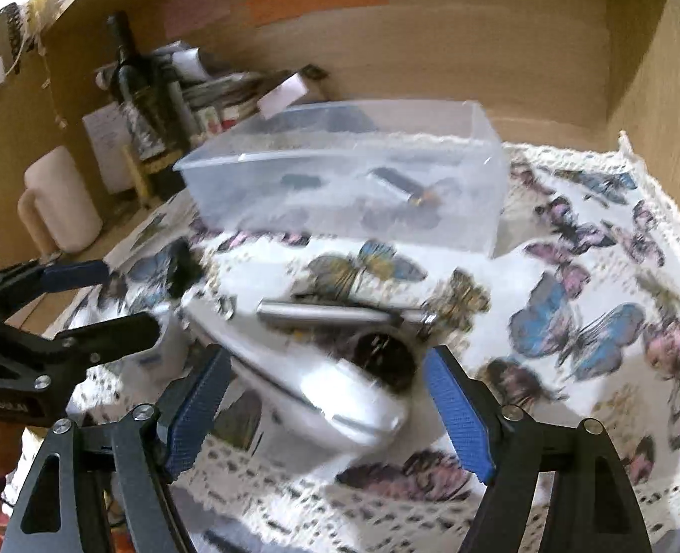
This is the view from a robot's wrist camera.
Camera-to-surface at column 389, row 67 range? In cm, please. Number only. 35.0
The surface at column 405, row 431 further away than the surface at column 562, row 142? No.
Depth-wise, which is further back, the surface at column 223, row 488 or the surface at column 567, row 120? surface at column 567, row 120
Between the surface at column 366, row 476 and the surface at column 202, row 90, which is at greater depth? surface at column 202, row 90
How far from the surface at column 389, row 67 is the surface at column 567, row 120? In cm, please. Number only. 26.7
